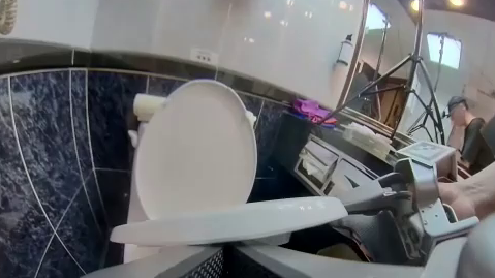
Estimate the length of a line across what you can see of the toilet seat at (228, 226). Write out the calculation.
Actual span ≈ 1.9 cm
Edge pixels: (226, 209), (231, 241)
Span in the image = √((231 - 226)² + (241 - 209)²) = 32 px
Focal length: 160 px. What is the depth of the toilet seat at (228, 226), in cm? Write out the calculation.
Depth = focal length × actual span / span in the image = 160 × 1.9 / 32 = 9.5 cm
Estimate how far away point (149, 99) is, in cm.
45.6
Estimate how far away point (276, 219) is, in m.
0.084
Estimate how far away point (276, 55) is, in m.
0.547
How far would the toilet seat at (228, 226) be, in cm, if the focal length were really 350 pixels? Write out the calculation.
Depth = focal length × actual span / span in the image = 350 × 1.9 / 32 = 20.8 cm
